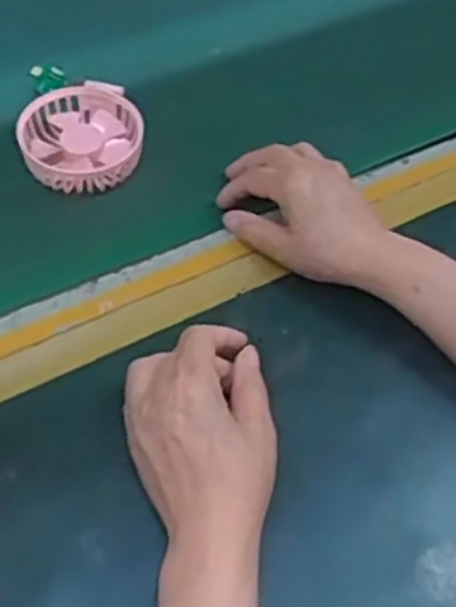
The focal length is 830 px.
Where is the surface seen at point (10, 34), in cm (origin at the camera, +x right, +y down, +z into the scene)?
(-19.1, -23.7, 72.8)

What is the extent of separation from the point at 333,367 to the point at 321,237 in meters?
0.09

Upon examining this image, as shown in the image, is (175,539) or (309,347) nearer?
(175,539)

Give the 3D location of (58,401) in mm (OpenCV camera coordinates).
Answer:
(-104, 60, 523)

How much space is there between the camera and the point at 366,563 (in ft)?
1.59

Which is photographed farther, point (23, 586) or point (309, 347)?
point (309, 347)

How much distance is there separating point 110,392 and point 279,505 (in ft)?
0.41

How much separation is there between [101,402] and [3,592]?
0.394 feet

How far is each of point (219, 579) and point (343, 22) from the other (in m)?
0.52

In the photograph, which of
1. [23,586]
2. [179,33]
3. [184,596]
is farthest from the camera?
[179,33]

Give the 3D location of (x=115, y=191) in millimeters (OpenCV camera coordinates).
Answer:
(-84, -84, 624)

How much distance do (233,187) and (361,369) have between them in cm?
16.5

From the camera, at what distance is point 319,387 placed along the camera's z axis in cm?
53.0

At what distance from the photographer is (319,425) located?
516 mm

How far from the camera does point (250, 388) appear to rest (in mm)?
493

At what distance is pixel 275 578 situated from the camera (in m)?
0.47

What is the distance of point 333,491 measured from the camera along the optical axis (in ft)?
1.65

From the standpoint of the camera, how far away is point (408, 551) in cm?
49.1

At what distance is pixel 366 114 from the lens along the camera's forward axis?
795 mm

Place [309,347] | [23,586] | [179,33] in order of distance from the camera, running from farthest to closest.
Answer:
1. [179,33]
2. [309,347]
3. [23,586]

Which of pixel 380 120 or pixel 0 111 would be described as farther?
pixel 380 120

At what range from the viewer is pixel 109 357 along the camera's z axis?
53.3 centimetres

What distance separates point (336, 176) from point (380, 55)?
0.25 meters
